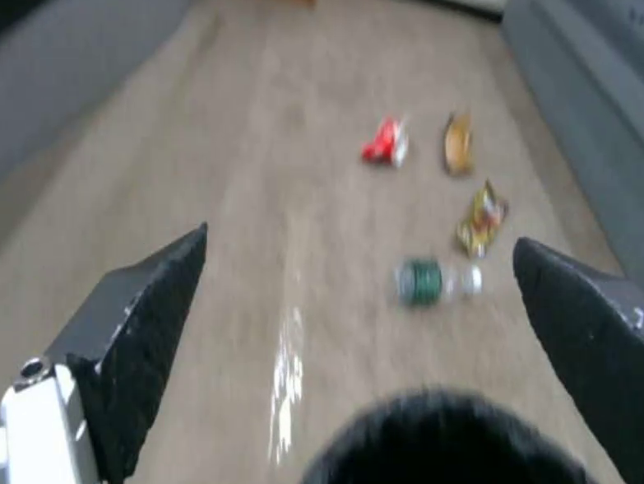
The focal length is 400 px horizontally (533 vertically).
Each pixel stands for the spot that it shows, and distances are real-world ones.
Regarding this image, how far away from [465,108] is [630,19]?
42.5 cm

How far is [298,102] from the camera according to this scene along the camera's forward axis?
1.083 metres

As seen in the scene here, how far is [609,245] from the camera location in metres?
0.952

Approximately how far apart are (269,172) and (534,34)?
111.1cm

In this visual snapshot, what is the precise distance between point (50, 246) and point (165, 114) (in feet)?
1.226

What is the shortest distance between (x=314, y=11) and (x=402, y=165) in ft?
2.371

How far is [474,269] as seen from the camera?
2.696 ft

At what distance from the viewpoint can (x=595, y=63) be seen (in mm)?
1045

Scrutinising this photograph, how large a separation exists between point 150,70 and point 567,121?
117.8 centimetres

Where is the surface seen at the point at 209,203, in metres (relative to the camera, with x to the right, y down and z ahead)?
(-0.221, -0.056, 0.797)

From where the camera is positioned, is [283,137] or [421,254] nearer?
[421,254]

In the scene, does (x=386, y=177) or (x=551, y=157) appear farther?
(x=551, y=157)

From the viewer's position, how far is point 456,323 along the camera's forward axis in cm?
73.0

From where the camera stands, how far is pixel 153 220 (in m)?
0.742

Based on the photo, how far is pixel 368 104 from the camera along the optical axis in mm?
1146

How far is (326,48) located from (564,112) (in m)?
0.743

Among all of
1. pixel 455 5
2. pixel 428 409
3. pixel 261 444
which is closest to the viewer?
pixel 428 409

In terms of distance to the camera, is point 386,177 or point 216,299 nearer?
point 216,299

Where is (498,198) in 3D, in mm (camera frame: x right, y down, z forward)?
(429, -79, 966)

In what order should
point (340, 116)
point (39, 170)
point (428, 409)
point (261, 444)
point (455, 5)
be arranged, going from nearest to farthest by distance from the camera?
1. point (428, 409)
2. point (261, 444)
3. point (39, 170)
4. point (340, 116)
5. point (455, 5)

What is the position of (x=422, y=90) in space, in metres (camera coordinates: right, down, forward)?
(0.317, -0.355, 1.257)

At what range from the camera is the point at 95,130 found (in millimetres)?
866

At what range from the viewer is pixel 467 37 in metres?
1.618
